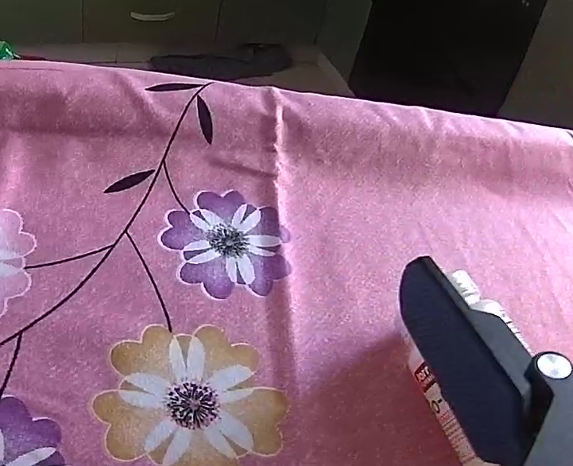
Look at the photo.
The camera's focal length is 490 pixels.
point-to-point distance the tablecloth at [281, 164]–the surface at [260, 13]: 147.0 cm
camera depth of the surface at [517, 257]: 27.9 cm
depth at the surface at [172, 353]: 19.2 cm
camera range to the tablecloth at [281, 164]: 27.3 cm
